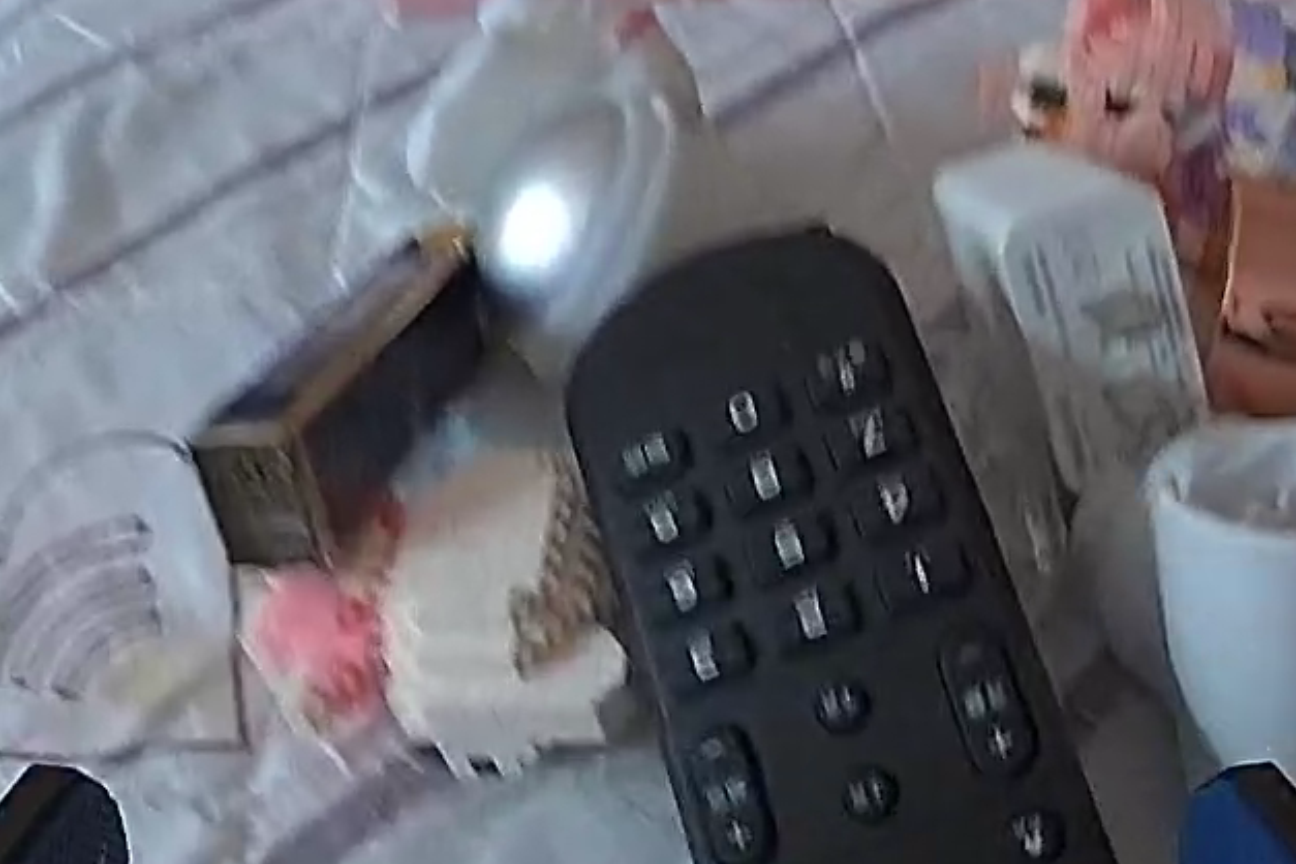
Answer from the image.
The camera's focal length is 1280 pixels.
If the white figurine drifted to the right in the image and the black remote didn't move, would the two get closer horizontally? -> Yes
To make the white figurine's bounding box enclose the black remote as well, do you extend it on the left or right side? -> Right
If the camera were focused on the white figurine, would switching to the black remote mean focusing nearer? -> Yes
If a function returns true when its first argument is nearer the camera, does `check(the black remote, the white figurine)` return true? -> Yes
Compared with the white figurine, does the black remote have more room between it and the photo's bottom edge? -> No
